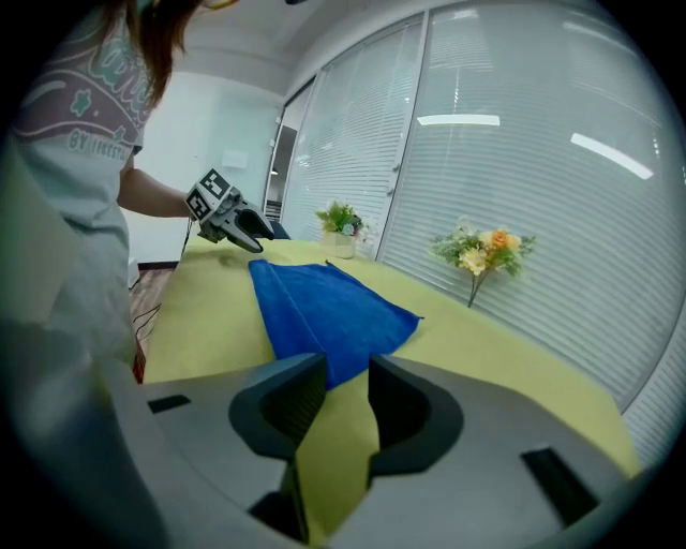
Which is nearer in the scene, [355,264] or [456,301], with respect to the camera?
[456,301]

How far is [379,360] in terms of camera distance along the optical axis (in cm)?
9.5

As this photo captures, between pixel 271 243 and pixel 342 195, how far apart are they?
45.0 cm

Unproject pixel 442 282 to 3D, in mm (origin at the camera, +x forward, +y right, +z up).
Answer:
(470, 300, -25)

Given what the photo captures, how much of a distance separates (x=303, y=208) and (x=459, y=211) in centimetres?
95.2

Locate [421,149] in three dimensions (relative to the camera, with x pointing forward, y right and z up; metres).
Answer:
(0.464, 0.266, 0.446)

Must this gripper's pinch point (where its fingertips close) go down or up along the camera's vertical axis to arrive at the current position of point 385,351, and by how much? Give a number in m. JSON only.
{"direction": "down", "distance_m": 0.040}

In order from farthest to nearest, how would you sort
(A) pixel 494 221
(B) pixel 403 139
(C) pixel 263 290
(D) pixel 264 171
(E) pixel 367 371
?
(D) pixel 264 171, (B) pixel 403 139, (A) pixel 494 221, (C) pixel 263 290, (E) pixel 367 371

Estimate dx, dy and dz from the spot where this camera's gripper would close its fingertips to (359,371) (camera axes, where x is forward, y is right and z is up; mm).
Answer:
(43, 20, -45)

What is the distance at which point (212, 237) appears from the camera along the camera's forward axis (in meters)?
0.300

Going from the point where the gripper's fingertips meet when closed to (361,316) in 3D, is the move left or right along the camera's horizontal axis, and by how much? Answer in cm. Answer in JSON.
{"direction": "right", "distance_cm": 2.8}

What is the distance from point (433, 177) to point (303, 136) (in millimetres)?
1173

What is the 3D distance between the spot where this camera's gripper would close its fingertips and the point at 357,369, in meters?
0.065

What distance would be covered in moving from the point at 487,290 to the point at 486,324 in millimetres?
108

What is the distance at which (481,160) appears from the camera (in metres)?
0.333

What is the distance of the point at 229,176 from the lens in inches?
59.41

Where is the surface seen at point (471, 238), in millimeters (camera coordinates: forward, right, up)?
(347, 313, 91)

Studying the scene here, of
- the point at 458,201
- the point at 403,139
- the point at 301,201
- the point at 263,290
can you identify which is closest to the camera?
the point at 263,290

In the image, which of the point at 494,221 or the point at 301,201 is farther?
the point at 301,201

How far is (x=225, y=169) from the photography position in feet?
4.738

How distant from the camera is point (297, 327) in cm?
17.8

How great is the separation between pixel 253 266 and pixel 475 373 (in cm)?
41.9

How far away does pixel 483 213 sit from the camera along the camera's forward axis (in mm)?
360

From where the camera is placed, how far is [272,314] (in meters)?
0.191

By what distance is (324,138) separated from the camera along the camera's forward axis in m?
0.863

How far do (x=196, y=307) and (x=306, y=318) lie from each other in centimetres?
14.8

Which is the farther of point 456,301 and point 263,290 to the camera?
point 456,301
